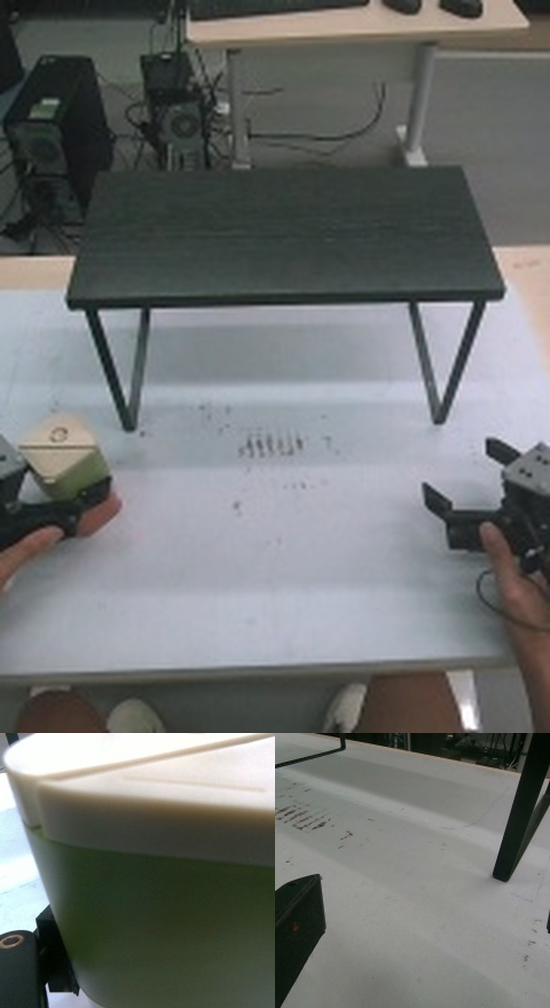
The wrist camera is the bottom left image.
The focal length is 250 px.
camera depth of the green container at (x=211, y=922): 4.4 centimeters.
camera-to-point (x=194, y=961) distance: 5.2 centimeters.
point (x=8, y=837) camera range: 24.2 centimeters.
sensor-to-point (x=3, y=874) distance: 20.4 centimeters.
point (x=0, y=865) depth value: 21.2 centimeters.
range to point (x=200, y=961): 5.1 centimeters.
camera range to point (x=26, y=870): 20.6 centimeters.
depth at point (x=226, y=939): 4.7 centimeters.
